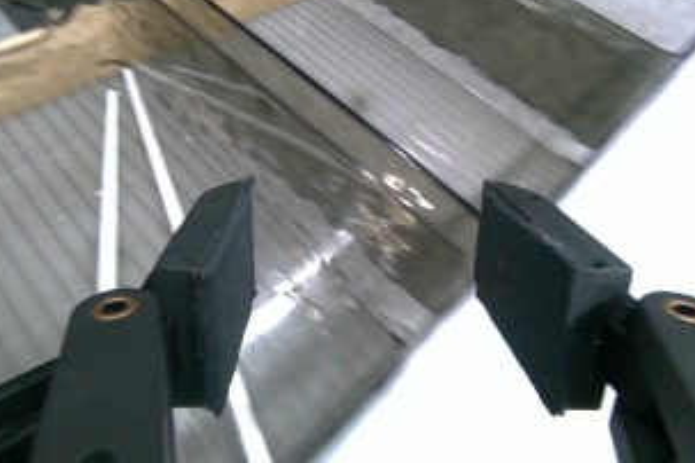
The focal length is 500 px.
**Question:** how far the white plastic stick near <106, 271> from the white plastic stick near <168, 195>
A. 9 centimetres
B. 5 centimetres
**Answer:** B.

